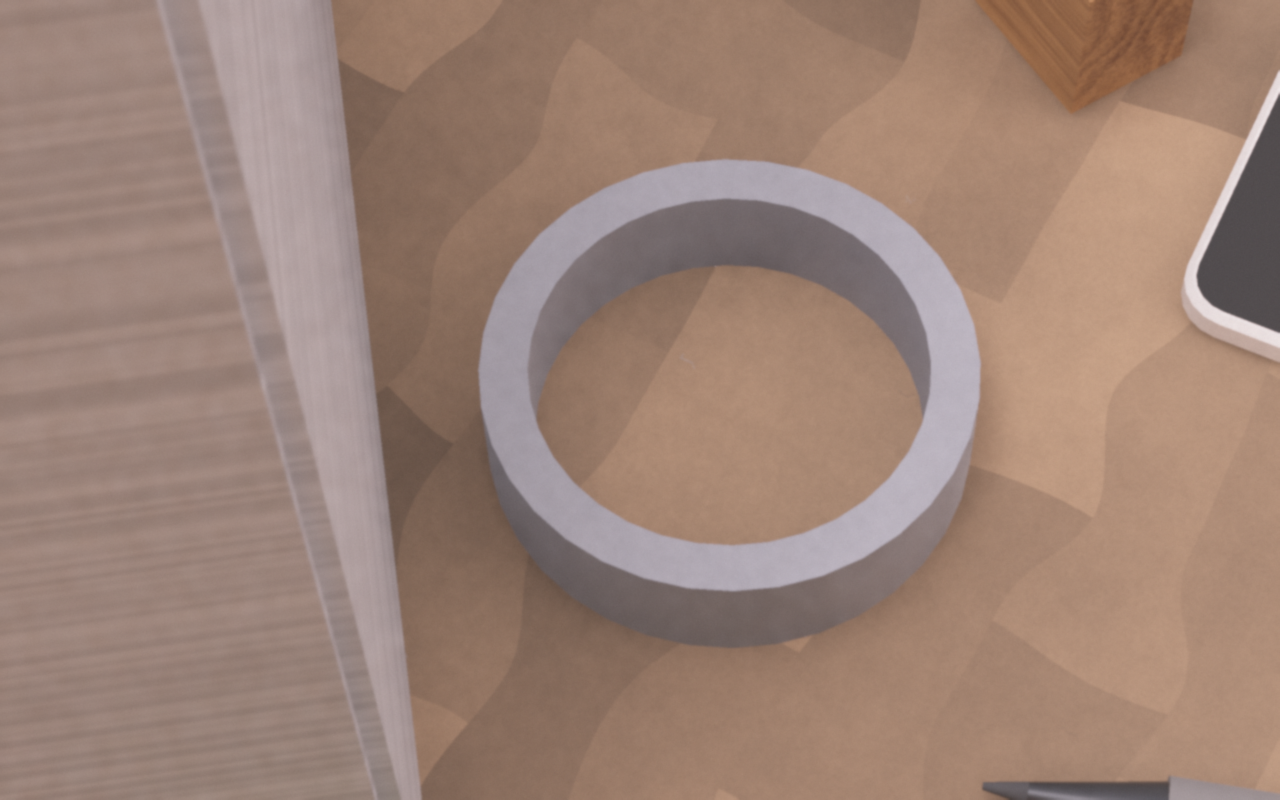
[request] What's the distance from my viewpoint to the point at x=1151, y=499 in centimetres? Leave out the unit.
[reply] 55.9
[request] Check: the point at x=1188, y=206 nearer than 25cm to camera?
[reply] No
[request] Which is farther away in this picture, the point at x=122, y=652 or the point at x=385, y=598?
[reply] point at x=385, y=598
[request] Is the point at x=52, y=431 nearer to the point the photo was taken from than the point at x=869, y=236?
[reply] Yes
[request] How far is it from the point at x=1151, y=499 over to the point at x=385, y=598 in centimetres? Leave out the unit.
[reply] 15.5
